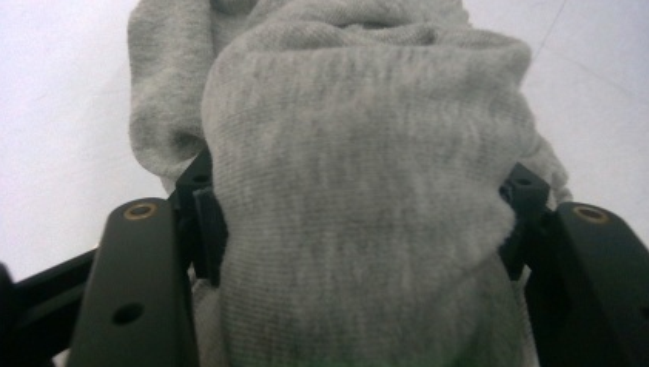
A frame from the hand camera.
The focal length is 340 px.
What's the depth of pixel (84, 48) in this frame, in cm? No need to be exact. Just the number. 16
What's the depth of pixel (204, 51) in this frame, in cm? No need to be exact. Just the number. 11
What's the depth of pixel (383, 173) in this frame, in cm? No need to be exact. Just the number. 7
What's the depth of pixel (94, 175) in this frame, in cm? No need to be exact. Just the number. 15
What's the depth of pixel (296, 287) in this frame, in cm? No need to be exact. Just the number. 7
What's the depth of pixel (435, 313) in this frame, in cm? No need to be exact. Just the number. 7
